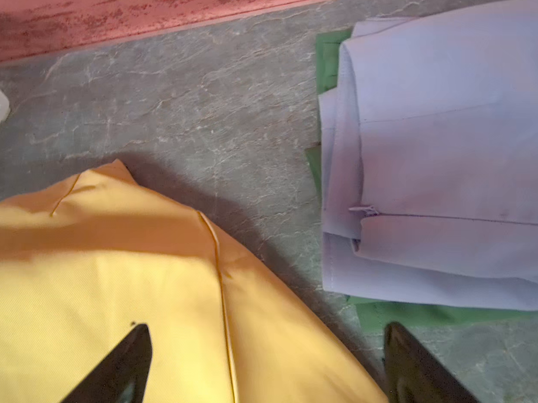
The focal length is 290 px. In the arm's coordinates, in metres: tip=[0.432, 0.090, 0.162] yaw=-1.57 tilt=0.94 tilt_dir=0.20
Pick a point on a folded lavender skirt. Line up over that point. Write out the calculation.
Folded lavender skirt: pixel (503, 150)
Going straight down, the gripper lands at: (307, 337)
Gap right in the picture ≈ 0.136 m
Gap up in the picture ≈ 0.104 m
Picture right, in the arm's axes = (cos(yaw), sin(yaw)) = (cos(-1.57), sin(-1.57)) = (0.001, -1.000)
Picture up, in the arm's axes = (-sin(yaw), cos(yaw)) = (1.000, 0.001)
Move = gap right * picture right + gap up * picture up = 0.136 * (0.001, -1.000) + 0.104 * (1.000, 0.001) = (0.104, -0.136) m
New position = tip + move = (0.432, 0.090) + (0.104, -0.136) = (0.536, -0.046) m
Distance to move = sqrt(0.104^2 + (-0.136)^2) = 0.171 m
Lined up to begin with (within 0.02 m)? 0.171 >= 0.02, so no
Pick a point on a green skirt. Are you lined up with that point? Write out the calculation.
Green skirt: pixel (413, 315)
Going straight down, the gripper lands at: (307, 337)
Gap right in the picture ≈ 0.074 m
Gap up in the picture ≈ 0.014 m
Picture right, in the arm's axes = (cos(yaw), sin(yaw)) = (cos(-1.57), sin(-1.57)) = (0.001, -1.000)
Picture up, in the arm's axes = (-sin(yaw), cos(yaw)) = (1.000, 0.001)
Move = gap right * picture right + gap up * picture up = 0.074 * (0.001, -1.000) + 0.014 * (1.000, 0.001) = (0.014, -0.074) m
New position = tip + move = (0.432, 0.090) + (0.014, -0.074) = (0.446, 0.016) m
Distance to move = sqrt(0.014^2 + (-0.074)^2) = 0.075 m
Lined up (within 0.02 m)? 0.075 >= 0.02, so no
